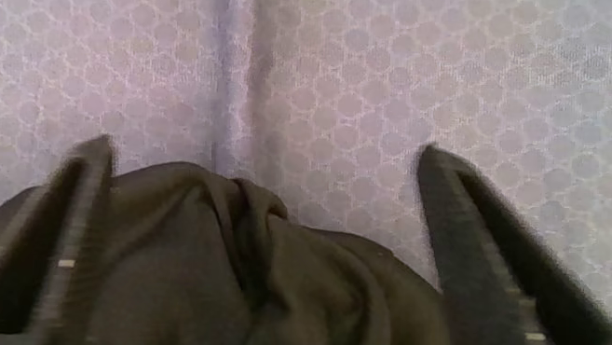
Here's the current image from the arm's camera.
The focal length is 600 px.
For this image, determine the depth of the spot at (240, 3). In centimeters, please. 17.3
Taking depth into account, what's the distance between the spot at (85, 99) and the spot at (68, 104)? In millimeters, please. 6
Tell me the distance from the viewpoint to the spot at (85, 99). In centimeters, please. 17.4
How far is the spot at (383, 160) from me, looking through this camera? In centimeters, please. 17.7
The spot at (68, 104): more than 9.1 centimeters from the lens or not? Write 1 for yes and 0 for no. 1
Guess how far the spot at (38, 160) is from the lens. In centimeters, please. 17.6
